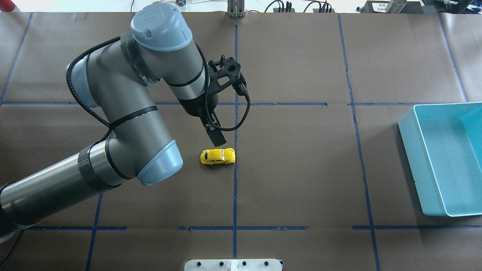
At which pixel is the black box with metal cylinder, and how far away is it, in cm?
(379, 6), 110.2 cm
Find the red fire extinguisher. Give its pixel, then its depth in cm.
(5, 5), 114.1 cm
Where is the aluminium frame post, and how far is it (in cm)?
(235, 8), 99.2 cm
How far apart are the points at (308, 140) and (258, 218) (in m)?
0.295
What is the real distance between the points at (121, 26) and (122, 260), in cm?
83.0
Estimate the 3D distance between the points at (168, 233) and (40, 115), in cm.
59.0
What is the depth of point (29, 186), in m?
0.409
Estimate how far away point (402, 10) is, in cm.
107.7
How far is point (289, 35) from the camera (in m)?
1.005
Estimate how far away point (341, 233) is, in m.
0.756
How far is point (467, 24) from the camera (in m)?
1.028
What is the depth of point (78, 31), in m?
0.998
